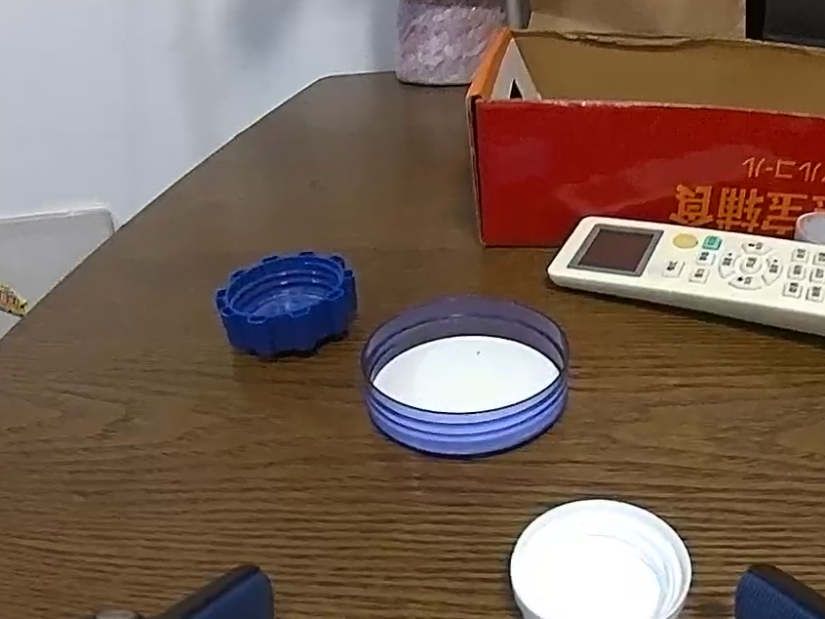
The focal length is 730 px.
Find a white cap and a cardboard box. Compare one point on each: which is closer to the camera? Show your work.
White cap: at (599, 575), depth ≈ 15.9 cm
Cardboard box: at (724, 134), depth ≈ 28.7 cm
Depths: 15.9 < 28.7
Answer: white cap
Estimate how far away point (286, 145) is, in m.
0.489
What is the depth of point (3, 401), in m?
0.246
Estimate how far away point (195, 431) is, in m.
0.229
